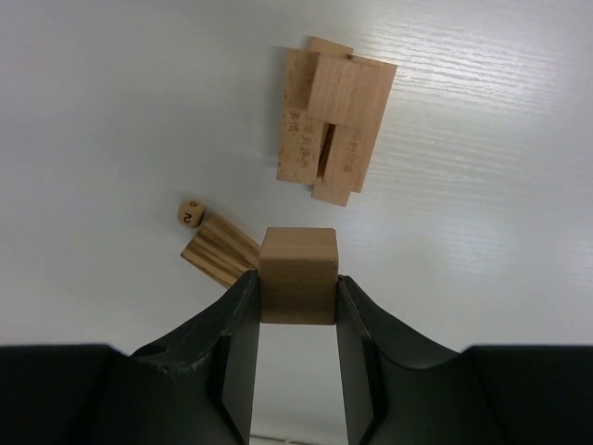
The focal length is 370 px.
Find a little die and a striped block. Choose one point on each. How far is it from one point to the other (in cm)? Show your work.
Little die: pixel (192, 213), depth ≈ 25.5 cm
Striped block: pixel (218, 252), depth ≈ 25.0 cm
Difference in the image plane ≈ 3.3 cm
Depth difference = 25.5 - 25.0 = 0.5 cm
Distance = sqrt(difference in the image plane^2 + depth difference^2) = sqrt(3.3^2 + 0.5^2) = 3.3 cm
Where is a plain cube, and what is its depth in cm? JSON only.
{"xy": [297, 264], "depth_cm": 13.1}
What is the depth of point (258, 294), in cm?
13.0
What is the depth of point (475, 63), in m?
0.21
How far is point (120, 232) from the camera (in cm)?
28.3
